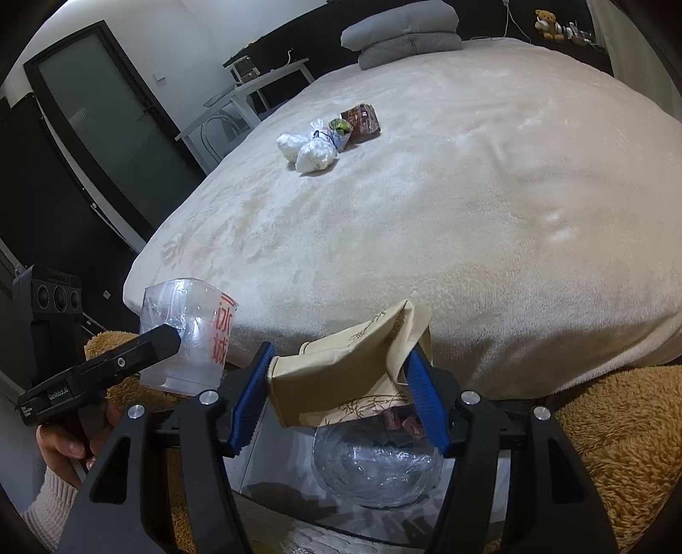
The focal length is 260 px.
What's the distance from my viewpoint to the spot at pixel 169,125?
roughly 123.5 centimeters

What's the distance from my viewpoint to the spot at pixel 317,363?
roughly 10.4 centimeters

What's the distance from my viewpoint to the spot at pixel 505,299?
roughly 15.8 centimeters

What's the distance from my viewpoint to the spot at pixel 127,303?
roughly 47.5 centimeters

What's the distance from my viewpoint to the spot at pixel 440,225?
roughly 20.4 centimeters

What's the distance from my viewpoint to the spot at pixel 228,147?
roughly 151.1 centimeters

